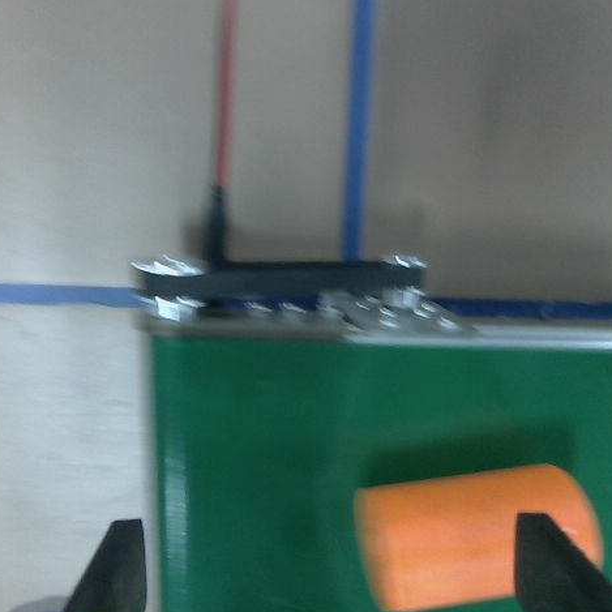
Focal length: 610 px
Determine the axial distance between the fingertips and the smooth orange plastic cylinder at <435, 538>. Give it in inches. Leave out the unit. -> 3.0
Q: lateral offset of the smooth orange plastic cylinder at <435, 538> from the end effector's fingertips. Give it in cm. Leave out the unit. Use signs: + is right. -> +4.9
